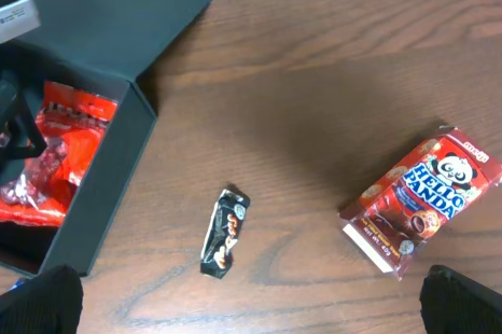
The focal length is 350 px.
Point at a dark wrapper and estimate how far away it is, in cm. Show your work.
Location: (233, 204)
Edge pixels: (211, 275), (235, 193)
Size in pixels = √((235 − 211)² + (275 − 193)²) = 85 px
True size ≈ 8.0 cm
Distance from the camera = focal length × true size ÷ size in pixels = 350 × 8.0 ÷ 85 = 32.9 cm
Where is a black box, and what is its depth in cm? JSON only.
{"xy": [115, 16], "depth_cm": 35.5}
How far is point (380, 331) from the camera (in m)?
0.32
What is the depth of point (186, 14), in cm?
37.9
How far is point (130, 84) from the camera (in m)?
0.31
